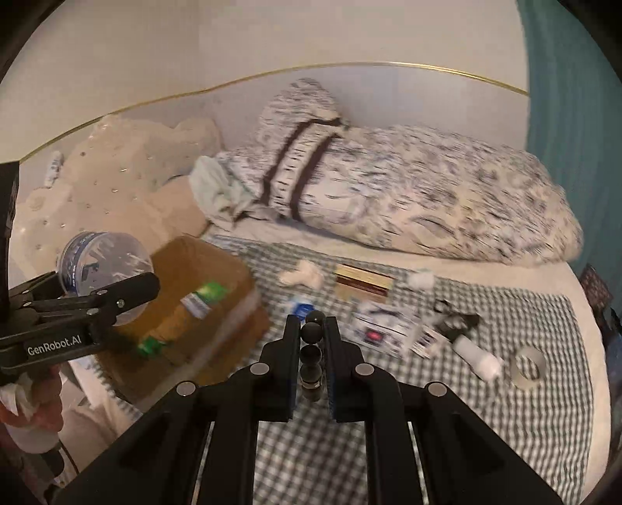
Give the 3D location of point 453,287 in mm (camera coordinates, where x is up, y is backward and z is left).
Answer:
(-60, -471, -320)

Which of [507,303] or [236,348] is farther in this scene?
[507,303]

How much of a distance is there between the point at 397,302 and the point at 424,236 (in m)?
0.19

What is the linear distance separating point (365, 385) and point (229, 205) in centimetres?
76.1

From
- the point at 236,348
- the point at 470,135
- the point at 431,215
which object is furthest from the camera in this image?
the point at 470,135

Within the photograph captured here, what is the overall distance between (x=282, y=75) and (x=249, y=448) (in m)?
1.58

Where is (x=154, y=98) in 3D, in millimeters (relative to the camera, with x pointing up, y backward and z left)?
(1057, -1044, 1022)

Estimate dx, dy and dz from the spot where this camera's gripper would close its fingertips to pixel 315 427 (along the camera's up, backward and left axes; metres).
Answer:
(-0.199, -0.151, -0.005)

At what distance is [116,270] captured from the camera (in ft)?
0.38

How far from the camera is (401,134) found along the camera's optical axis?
0.67 metres

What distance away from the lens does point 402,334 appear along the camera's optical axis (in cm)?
36.7

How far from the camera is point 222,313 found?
0.30 metres

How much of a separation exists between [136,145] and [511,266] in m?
1.78

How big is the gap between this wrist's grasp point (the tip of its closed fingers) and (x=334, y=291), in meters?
0.38

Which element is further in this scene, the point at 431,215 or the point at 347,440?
the point at 431,215

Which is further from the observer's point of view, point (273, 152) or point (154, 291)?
point (273, 152)

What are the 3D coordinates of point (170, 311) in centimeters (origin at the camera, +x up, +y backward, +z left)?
(-11.2, -45.6, 31.0)

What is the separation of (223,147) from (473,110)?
167.5 centimetres

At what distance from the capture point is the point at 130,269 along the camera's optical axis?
12.6 centimetres

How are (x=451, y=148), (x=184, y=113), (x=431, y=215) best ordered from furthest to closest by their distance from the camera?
(x=184, y=113)
(x=451, y=148)
(x=431, y=215)

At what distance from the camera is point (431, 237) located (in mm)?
531

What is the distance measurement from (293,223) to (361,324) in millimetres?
456

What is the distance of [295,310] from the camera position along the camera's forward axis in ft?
1.45

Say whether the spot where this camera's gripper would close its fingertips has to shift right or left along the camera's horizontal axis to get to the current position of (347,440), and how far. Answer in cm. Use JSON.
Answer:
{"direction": "right", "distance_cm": 4.8}

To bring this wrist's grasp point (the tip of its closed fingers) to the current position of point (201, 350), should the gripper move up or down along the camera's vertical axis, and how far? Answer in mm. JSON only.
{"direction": "down", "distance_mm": 84}

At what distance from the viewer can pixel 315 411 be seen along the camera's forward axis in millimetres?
301

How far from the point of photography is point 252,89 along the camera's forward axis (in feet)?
4.06
